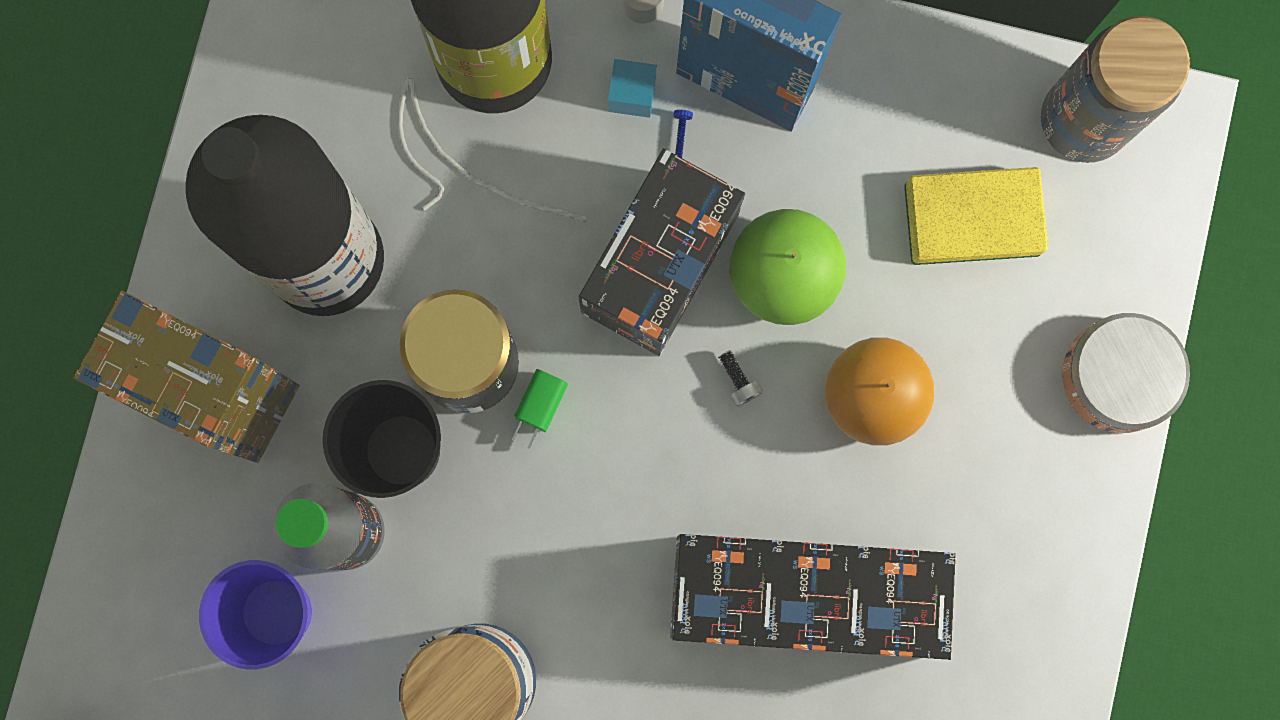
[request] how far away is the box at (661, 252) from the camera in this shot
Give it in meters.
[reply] 1.19 m
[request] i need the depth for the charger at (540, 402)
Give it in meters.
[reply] 1.23 m
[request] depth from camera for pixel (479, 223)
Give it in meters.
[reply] 1.27 m
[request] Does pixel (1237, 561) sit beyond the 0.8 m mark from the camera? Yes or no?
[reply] yes
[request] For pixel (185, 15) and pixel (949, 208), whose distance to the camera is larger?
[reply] pixel (185, 15)
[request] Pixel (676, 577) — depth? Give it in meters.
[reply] 1.18 m
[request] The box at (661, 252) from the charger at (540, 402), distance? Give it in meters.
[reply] 0.14 m
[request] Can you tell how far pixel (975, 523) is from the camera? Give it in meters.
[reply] 1.25 m
